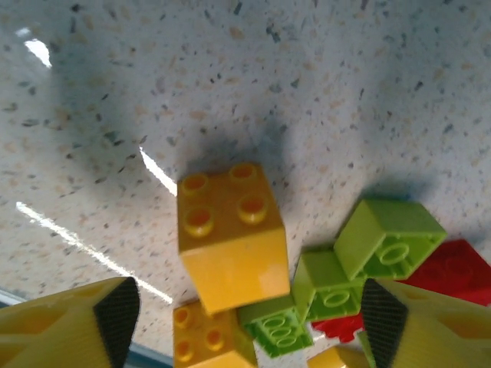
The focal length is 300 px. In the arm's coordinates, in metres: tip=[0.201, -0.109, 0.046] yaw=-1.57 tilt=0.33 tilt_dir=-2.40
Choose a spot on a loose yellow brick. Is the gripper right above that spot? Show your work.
Loose yellow brick: at (230, 238)
Where the gripper would land: (245, 277)
Error right in the picture ≈ -0.004 m
Error up in the picture ≈ 0.019 m
Picture right, in the arm's axes = (cos(yaw), sin(yaw)) = (cos(-1.57), sin(-1.57)) = (0.001, -1.000)
Picture up, in the arm's axes = (-sin(yaw), cos(yaw)) = (1.000, 0.001)
Move = error right × picture right + error up × picture up = -0.004 × (0.001, -1.000) + 0.019 × (1.000, 0.001) = (0.019, 0.004) m
New position = tip + move = (0.201, -0.109) + (0.019, 0.004) = (0.220, -0.105) m
Distance to move = √(0.019² + 0.004²) = 0.019 m
Lined up (within 0.02 m)? 0.019 < 0.02, so yes
